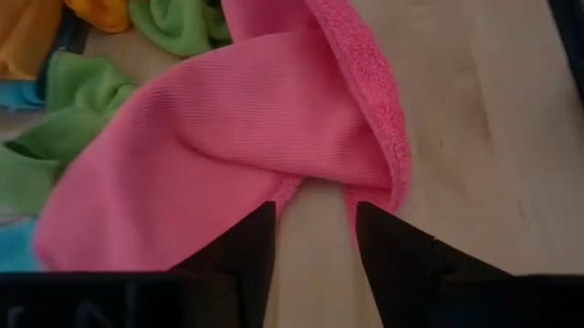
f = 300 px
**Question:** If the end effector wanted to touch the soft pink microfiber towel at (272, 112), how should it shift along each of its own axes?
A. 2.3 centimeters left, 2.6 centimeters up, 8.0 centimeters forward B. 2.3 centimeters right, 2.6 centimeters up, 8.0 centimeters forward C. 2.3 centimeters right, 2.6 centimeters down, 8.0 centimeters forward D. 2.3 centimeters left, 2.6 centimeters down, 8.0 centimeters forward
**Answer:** A

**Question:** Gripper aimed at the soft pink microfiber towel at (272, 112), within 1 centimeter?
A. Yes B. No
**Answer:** B

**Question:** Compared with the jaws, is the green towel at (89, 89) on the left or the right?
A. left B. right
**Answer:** A

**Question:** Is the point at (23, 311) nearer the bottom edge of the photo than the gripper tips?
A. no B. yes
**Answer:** B

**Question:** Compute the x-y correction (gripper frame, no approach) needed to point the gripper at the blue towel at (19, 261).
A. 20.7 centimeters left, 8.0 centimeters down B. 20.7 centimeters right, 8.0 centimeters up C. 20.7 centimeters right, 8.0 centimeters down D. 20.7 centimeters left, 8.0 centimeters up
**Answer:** A

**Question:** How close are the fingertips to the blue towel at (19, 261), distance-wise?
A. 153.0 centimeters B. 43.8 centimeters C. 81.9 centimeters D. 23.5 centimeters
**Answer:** D

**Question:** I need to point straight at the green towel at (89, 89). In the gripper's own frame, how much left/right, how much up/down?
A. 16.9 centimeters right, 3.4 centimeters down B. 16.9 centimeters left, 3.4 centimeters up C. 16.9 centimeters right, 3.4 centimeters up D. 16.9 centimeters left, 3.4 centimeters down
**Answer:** B

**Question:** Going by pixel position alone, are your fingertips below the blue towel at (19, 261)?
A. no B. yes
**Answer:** A

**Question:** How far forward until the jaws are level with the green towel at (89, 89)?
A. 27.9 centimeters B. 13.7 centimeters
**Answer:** B

